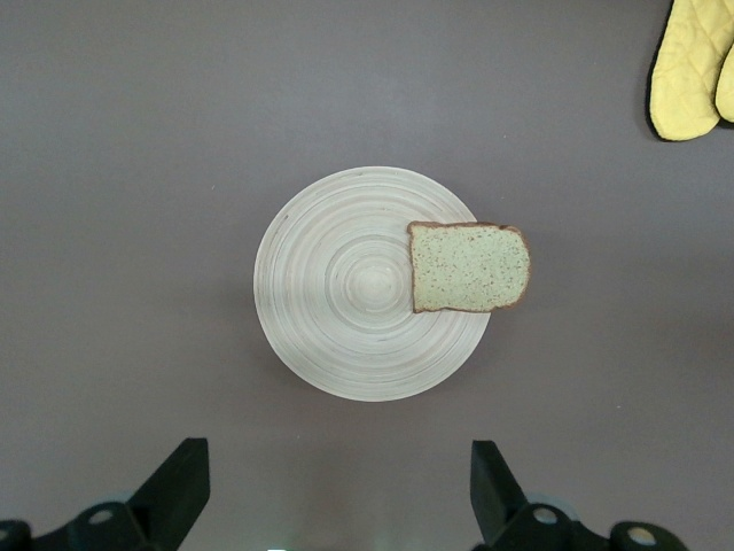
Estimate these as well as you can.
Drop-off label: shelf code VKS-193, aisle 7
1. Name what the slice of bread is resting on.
a round, pale plate
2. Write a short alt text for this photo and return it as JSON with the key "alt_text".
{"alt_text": "Top-down view of a slice of bread on a round, pale plate on a grey surface, with a quilted yellow item in the top right corner and black gripper fingers at the bottom."}
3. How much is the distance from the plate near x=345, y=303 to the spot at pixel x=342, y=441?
approx. 20.6 centimetres
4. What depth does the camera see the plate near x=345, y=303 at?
approx. 58.4 centimetres
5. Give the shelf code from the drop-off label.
VKS-193
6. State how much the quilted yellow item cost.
can't tell from the photo
